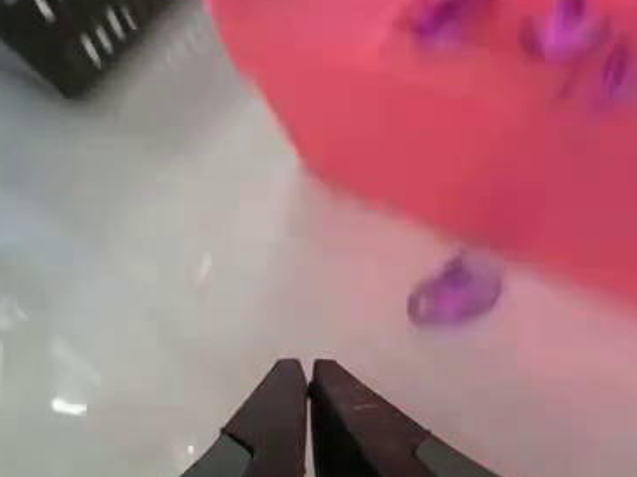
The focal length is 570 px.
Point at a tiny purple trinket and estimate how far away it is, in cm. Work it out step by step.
Pixel: (453, 297)
Opposite edges: (419, 324), (492, 267)
Size in pixels = √((492 - 419)² + (324 - 267)²) = 93 px
Physical size ≈ 2.4 cm
Depth = focal length × physical size / size in pixels = 570 × 2.4 / 93 = 14.7 cm
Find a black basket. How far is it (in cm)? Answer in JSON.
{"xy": [65, 28], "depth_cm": 19.2}
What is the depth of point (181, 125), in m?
0.20
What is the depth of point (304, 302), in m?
0.16
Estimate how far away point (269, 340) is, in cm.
15.7
